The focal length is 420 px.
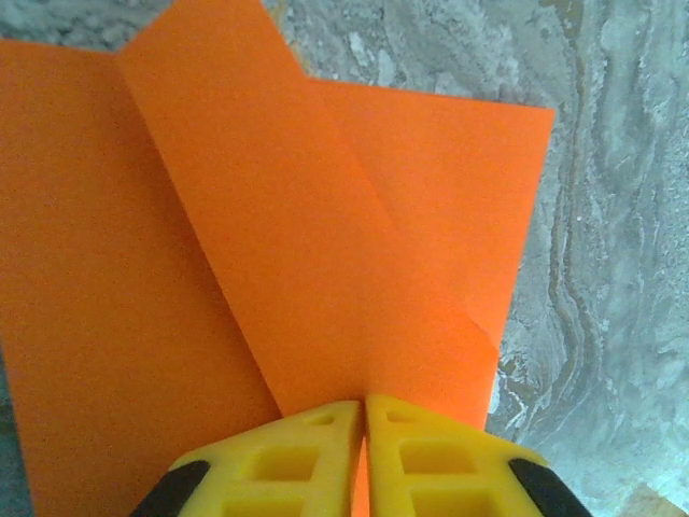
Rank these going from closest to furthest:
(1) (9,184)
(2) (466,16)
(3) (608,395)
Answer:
(1) (9,184) < (2) (466,16) < (3) (608,395)

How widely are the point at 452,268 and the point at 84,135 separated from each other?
6.8 cm

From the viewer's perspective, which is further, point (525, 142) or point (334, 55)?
point (525, 142)

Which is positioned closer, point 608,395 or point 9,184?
point 9,184

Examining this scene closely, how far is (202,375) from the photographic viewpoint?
0.229 ft

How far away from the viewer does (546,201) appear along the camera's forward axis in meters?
0.101

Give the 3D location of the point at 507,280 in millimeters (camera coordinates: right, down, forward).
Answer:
(38, 5, 100)

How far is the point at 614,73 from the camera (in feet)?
0.320

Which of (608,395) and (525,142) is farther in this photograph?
(608,395)

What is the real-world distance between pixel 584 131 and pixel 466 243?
1.68 inches

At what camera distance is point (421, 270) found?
85mm

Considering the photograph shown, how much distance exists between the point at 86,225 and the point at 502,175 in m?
0.075

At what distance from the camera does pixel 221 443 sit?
0.225ft

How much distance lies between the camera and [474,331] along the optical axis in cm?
10.0

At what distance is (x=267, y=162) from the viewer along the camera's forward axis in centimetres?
6.2

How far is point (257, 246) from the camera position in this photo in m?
0.066

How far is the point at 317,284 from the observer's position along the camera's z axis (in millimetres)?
74

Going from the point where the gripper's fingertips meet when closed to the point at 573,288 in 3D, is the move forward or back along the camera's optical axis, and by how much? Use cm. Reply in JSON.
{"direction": "forward", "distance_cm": 2.8}

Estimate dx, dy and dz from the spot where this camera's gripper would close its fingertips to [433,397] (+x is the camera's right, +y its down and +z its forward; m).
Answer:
(0.018, -0.002, 0.007)

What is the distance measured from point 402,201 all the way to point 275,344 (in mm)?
34

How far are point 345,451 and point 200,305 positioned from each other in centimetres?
3.2

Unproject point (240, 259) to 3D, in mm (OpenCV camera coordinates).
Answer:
(-17, 0, 66)

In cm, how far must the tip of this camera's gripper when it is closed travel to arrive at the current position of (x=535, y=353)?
6.1

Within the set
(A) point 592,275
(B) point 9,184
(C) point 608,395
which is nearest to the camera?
(B) point 9,184

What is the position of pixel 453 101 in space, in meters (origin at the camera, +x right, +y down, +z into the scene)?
(0.019, -0.028, 0.076)

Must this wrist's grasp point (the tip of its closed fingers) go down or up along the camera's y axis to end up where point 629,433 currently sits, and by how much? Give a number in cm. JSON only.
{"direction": "down", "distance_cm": 4.3}
